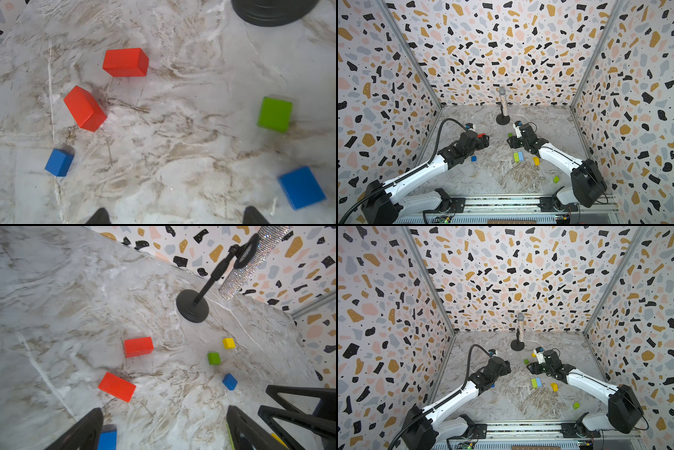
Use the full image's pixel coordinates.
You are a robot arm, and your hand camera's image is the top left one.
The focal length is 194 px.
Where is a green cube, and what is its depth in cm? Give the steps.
Pixel: (275, 114)
Edge pixels: (271, 129), (278, 99)
Size in pixels = √((278 - 271)² + (129 - 99)²) = 31 px
Actual size ≈ 3.2 cm
Depth = focal length · actual size / size in pixels = 194 · 3.2 / 31 = 20.0 cm
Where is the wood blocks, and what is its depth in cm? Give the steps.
Pixel: (301, 187)
Edge pixels: (286, 196), (316, 180)
Size in pixels = √((316 - 286)² + (196 - 180)²) = 34 px
Actual size ≈ 3.0 cm
Depth = focal length · actual size / size in pixels = 194 · 3.0 / 34 = 17.1 cm
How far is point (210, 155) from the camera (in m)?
0.231
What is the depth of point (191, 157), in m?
0.237
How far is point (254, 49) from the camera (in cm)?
25.3
